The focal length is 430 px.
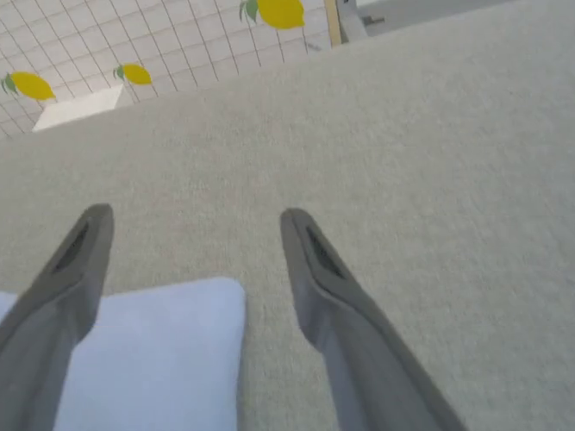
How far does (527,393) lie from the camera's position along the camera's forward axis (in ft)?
0.596

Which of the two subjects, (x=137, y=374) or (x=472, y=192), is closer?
(x=137, y=374)

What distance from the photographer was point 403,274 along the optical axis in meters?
0.217

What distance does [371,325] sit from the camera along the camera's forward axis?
0.082 meters

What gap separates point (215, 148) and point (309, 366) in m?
0.171

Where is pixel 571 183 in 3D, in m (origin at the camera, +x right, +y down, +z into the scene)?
(0.134, -0.017, 0.238)

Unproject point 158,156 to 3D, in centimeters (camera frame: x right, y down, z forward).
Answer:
(-9.9, -4.6, 32.0)

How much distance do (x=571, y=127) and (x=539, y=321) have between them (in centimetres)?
12.3

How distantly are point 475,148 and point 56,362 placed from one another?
248 millimetres

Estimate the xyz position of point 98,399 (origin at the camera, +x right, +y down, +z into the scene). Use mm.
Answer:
(-84, 84, 185)

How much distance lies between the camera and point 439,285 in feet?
0.693

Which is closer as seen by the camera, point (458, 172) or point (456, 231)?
point (456, 231)

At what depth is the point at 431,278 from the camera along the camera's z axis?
214 millimetres

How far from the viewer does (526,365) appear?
187mm

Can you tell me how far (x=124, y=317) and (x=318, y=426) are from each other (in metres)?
0.101

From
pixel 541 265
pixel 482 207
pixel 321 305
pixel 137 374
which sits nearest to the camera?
pixel 321 305

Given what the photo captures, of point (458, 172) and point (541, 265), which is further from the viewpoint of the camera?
point (458, 172)

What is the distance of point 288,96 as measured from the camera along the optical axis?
1.114 feet

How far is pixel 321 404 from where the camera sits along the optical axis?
0.187 metres

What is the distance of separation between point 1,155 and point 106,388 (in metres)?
0.320

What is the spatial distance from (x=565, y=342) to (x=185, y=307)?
0.505ft

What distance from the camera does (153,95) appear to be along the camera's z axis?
921mm

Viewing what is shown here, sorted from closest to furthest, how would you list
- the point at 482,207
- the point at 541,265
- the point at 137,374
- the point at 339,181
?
the point at 137,374
the point at 541,265
the point at 482,207
the point at 339,181
